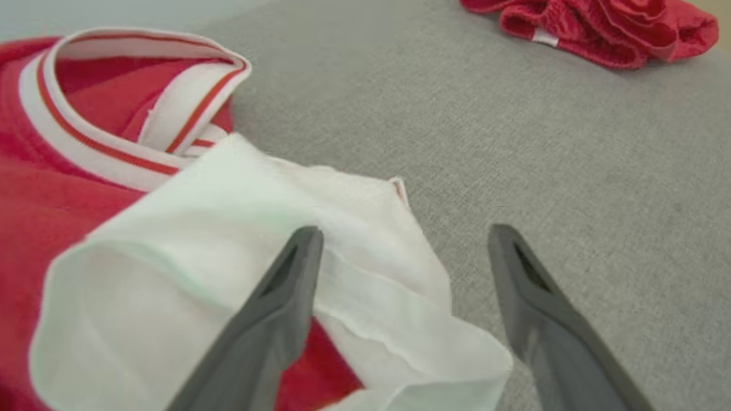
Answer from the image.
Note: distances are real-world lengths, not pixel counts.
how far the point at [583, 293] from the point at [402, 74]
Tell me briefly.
Roughly 16.7 centimetres.
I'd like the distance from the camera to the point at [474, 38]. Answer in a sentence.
That's 30.3 centimetres.
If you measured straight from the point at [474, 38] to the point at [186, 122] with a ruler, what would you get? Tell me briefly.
Straight line: 21.9 centimetres.
